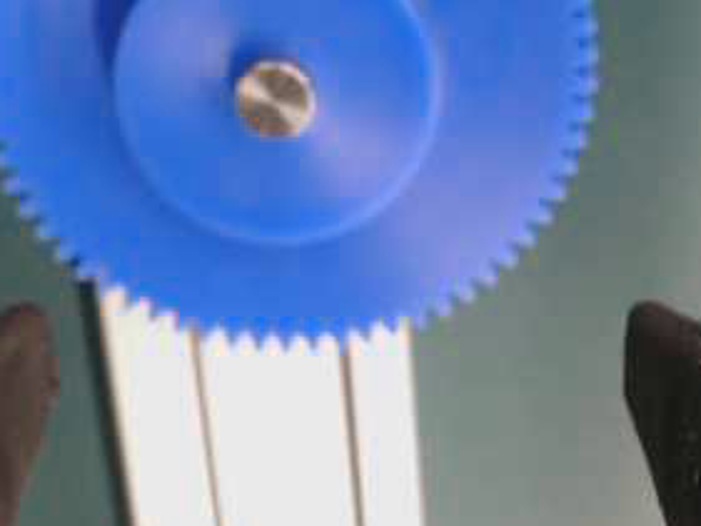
real distance the small gear near <283, 46> to the shaft near <275, 93>	0.8 cm.
farther one between the small gear near <283, 46> and the spot at pixel <667, 472>	The small gear near <283, 46>.
camera-to-shaft near <275, 93> distance	25.0 cm.
the spot at pixel <575, 402> depth	36.2 cm.
estimated depth of the spot at pixel <487, 300>	35.2 cm.
depth to the spot at pixel <240, 355>	33.4 cm.
the spot at pixel <644, 31> / the spot at pixel <495, 447> distance	10.3 cm.
